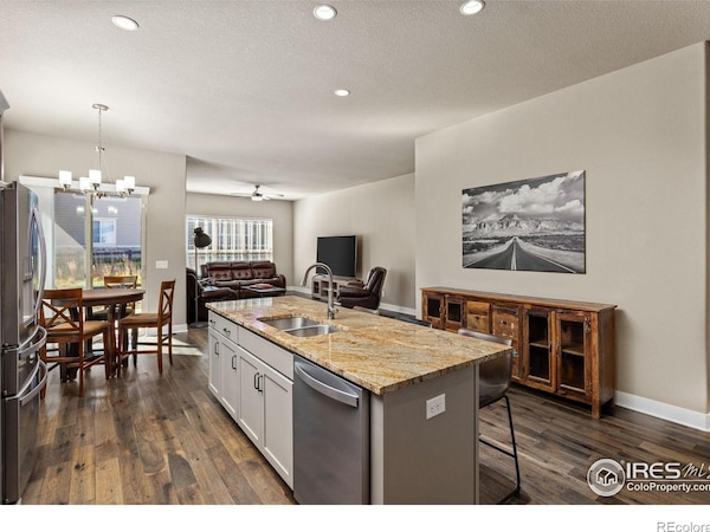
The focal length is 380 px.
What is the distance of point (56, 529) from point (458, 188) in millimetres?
4288

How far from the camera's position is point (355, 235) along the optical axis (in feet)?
28.9

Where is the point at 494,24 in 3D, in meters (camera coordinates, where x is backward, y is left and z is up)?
(-2.49, -0.91, 1.59)

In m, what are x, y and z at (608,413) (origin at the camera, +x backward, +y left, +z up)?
(-3.00, -2.01, -1.17)

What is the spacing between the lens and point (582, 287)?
335cm

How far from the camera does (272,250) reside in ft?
36.1

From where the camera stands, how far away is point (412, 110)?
4.03 metres

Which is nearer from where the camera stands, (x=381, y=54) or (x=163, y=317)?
(x=381, y=54)

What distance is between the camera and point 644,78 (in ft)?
9.73

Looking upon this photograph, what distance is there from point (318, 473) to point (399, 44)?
2.78m

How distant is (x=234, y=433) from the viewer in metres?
2.71

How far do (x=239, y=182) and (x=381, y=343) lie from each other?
7092mm

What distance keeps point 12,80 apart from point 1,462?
10.5 feet

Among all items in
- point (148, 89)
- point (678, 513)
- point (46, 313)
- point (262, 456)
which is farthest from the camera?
point (46, 313)

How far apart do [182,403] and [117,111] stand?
3113 mm

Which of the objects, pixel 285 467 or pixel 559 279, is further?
pixel 559 279

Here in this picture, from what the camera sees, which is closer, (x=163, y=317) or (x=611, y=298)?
(x=611, y=298)

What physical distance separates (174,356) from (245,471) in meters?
2.86

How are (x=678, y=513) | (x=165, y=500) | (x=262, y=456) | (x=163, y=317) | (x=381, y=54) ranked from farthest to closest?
(x=163, y=317) → (x=381, y=54) → (x=262, y=456) → (x=165, y=500) → (x=678, y=513)

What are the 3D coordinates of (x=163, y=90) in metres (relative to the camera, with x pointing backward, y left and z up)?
(-3.49, 1.76, 1.62)

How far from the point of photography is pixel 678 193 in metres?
2.80

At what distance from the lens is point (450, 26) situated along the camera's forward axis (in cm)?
252

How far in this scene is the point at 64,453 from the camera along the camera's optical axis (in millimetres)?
2435
